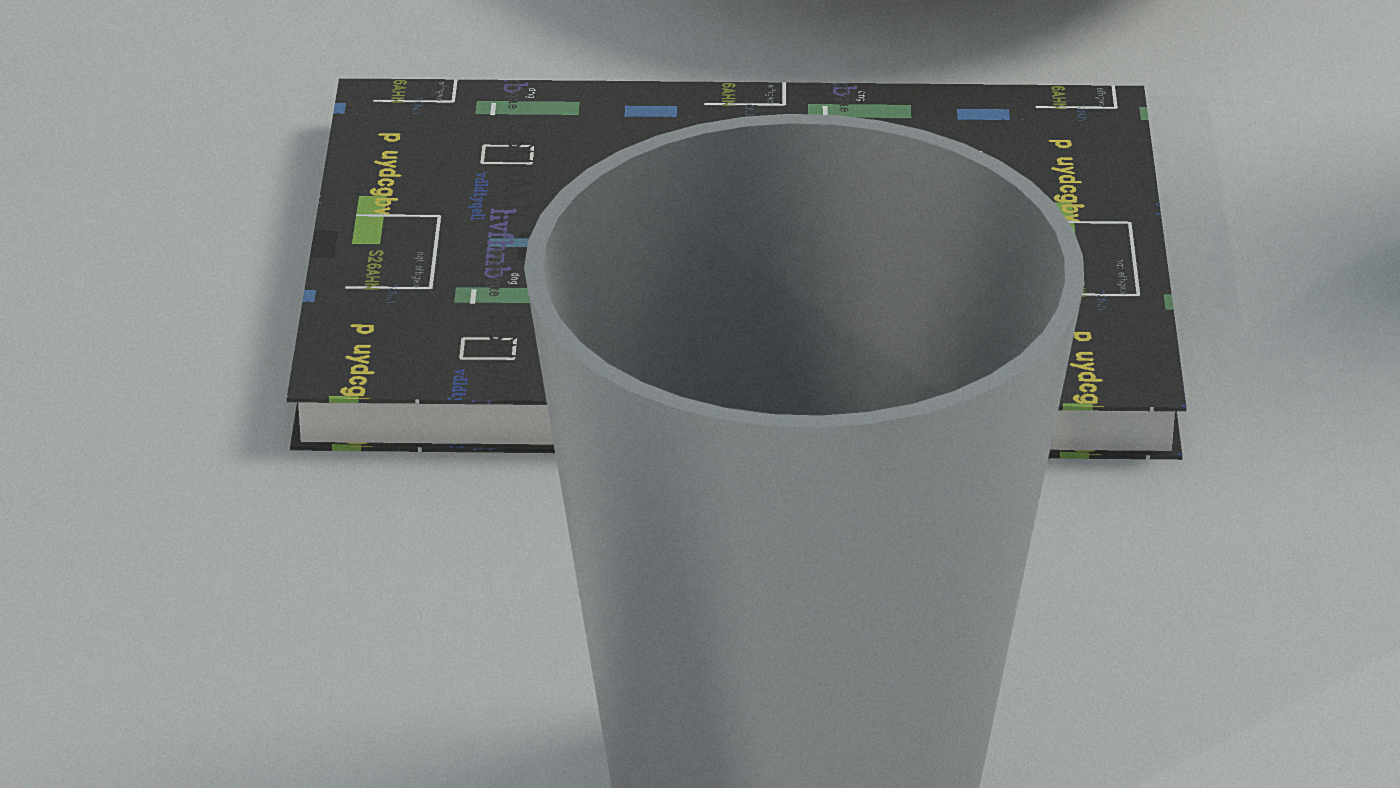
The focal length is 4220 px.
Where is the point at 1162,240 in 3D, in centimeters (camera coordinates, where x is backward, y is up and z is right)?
(-85.5, 3.1, 9.4)

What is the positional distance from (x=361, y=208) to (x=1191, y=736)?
21.8cm

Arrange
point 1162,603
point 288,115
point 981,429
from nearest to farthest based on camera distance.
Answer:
point 981,429 → point 1162,603 → point 288,115

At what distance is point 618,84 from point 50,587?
0.19 metres

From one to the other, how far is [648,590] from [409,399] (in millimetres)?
155

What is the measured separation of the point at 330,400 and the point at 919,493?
0.20 meters

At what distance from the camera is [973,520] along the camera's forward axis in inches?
25.84

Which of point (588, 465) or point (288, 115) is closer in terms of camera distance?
point (588, 465)

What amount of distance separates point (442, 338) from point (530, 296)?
170mm

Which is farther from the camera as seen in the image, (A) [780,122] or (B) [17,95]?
(B) [17,95]

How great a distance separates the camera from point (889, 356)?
0.72m

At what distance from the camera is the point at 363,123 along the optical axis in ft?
2.92

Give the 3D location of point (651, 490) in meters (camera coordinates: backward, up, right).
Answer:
(-0.649, -0.015, -0.007)

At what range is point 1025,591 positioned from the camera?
2.567 feet

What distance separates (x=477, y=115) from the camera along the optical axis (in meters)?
0.89

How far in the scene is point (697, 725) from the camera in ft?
2.23

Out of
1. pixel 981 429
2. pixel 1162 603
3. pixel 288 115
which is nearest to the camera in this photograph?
pixel 981 429

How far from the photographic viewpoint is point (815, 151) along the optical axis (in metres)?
0.70

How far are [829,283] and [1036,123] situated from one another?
0.619 feet

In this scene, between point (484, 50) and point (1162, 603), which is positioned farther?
point (484, 50)

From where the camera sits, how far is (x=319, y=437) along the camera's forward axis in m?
0.82

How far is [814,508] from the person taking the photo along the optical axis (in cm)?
64.2

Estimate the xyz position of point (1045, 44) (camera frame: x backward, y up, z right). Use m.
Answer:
(-0.942, 0.078, 0.077)
